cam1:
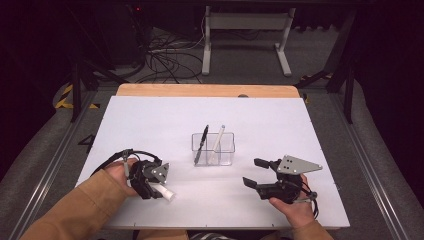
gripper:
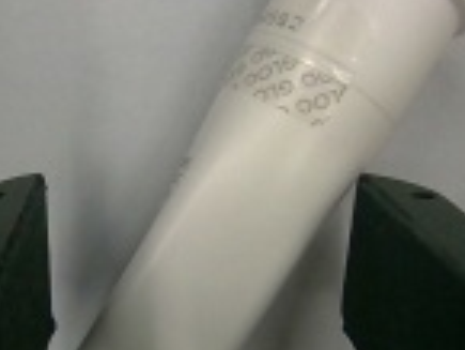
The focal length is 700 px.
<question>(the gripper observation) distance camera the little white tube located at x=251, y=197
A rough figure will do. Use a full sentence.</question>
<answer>Seen from the camera, the little white tube located at x=251, y=197 lies at a depth of 9 centimeters.</answer>
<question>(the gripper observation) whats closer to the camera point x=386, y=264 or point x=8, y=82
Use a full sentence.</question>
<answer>When point x=386, y=264 and point x=8, y=82 are compared by distance to the camera, the closer is point x=386, y=264.</answer>
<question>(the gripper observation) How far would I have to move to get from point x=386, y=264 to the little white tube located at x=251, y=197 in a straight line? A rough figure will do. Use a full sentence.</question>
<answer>Measured in 3D, the distance from point x=386, y=264 to the little white tube located at x=251, y=197 is 2 centimeters.</answer>
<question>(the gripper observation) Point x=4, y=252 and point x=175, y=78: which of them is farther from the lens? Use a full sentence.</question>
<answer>When point x=4, y=252 and point x=175, y=78 are compared by camera distance, the farther is point x=175, y=78.</answer>
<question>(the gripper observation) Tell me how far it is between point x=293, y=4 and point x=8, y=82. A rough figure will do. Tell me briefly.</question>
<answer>The Euclidean distance from point x=293, y=4 to point x=8, y=82 measures 5 centimeters.</answer>
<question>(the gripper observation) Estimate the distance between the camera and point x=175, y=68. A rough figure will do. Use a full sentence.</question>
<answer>From where the picture was taken, point x=175, y=68 is about 11 centimeters away.</answer>
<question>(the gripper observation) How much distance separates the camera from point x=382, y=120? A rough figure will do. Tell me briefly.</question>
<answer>Point x=382, y=120 lies at roughly 10 centimeters from the camera.</answer>
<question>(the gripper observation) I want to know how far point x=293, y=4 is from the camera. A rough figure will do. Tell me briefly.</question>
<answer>The camera's distance to point x=293, y=4 comes out to 10 centimeters.</answer>
